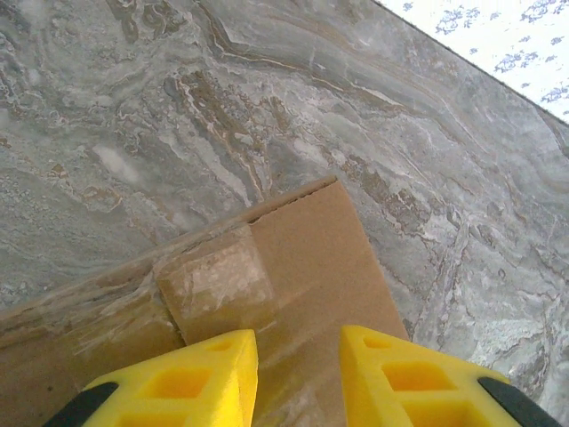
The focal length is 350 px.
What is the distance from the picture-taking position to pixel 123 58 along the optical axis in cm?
24.5

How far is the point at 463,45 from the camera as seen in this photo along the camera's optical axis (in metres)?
0.432

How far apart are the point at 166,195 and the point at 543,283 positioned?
49.6cm

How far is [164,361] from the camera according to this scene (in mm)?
72

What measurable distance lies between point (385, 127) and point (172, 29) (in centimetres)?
21.9

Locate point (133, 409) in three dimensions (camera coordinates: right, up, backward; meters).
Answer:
(-0.026, -0.033, -0.058)

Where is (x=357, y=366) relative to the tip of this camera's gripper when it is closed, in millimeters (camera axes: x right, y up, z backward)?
(12, 5, 24)

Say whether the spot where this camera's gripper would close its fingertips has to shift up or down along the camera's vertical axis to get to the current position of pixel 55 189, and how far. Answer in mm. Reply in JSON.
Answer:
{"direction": "up", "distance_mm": 50}

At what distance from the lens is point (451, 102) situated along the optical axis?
1.388ft

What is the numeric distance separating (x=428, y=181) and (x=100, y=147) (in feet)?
1.045

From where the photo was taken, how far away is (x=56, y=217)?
21.3 cm

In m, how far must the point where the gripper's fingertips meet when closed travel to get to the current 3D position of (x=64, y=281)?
0.182

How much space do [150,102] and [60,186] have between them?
0.083m

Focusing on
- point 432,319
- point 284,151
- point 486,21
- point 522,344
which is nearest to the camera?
point 284,151

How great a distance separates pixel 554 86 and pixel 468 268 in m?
0.309

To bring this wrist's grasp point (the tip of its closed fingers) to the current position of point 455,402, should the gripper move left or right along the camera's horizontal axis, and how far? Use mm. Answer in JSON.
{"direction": "right", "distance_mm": 26}

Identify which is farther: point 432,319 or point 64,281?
point 432,319

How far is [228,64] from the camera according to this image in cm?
28.5

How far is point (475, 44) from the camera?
1.402ft

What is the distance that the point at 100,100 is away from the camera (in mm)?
235

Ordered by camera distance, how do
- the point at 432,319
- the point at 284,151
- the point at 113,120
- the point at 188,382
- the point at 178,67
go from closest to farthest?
1. the point at 188,382
2. the point at 113,120
3. the point at 178,67
4. the point at 284,151
5. the point at 432,319

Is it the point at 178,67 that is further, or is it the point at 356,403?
the point at 178,67

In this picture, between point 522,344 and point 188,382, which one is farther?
point 522,344

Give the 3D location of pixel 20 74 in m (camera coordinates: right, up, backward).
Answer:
(-0.167, 0.087, -0.215)

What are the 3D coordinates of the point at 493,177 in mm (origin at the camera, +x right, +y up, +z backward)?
(264, 47, -445)

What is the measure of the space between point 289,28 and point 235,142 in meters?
0.130

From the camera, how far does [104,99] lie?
0.774ft
